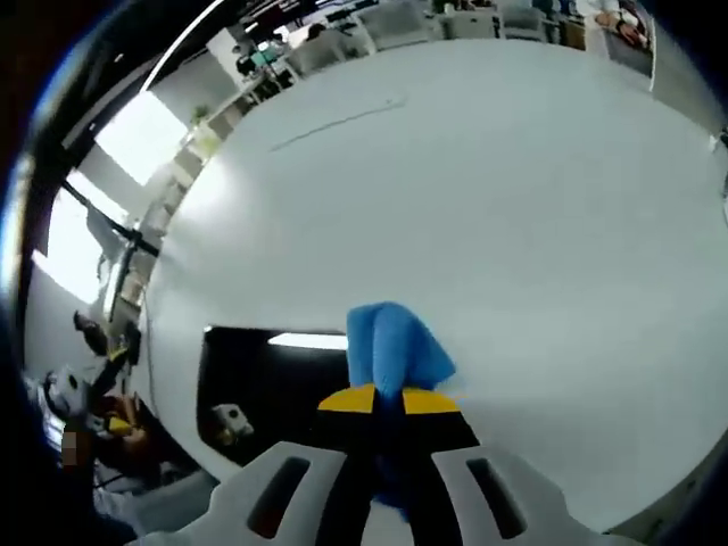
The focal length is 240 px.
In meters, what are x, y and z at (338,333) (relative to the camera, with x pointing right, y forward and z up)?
(-0.032, 0.191, -0.045)

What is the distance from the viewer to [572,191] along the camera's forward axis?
0.557ft

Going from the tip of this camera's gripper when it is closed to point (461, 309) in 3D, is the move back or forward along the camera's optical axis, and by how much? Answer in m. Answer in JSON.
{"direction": "forward", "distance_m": 0.042}

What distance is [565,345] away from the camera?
130 mm

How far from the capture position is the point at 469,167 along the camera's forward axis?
223 mm

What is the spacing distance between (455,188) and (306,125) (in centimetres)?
38.1

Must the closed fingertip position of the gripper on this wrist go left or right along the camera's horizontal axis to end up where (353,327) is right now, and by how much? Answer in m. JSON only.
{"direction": "left", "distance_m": 0.024}

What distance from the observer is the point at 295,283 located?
237mm

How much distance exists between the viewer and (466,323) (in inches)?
6.49

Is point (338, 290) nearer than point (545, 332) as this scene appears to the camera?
No

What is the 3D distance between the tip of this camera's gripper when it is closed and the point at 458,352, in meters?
0.056

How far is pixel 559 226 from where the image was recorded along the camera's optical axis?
16.4 cm

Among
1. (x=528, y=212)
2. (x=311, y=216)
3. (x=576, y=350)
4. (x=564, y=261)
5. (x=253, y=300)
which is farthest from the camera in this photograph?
(x=311, y=216)

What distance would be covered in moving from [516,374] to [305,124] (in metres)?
0.553

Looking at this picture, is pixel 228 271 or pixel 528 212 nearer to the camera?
pixel 528 212

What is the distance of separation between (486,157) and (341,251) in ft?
0.618

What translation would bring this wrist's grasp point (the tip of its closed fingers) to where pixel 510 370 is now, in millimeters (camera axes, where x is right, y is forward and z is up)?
(81, 12, -8)

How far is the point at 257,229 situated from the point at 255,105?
14.853 feet

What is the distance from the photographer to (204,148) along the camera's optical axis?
2714 millimetres

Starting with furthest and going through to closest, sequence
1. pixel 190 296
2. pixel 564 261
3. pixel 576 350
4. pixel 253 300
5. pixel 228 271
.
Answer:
pixel 190 296, pixel 228 271, pixel 253 300, pixel 564 261, pixel 576 350

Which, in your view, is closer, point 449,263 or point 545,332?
point 545,332

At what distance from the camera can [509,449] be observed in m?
0.115

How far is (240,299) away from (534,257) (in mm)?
312

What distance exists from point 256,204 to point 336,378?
30.4 centimetres

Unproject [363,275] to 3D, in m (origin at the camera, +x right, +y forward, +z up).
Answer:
(-0.012, 0.212, 0.002)

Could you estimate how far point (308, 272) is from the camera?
0.775 ft

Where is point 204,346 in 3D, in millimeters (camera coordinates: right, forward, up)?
(-231, 250, -90)
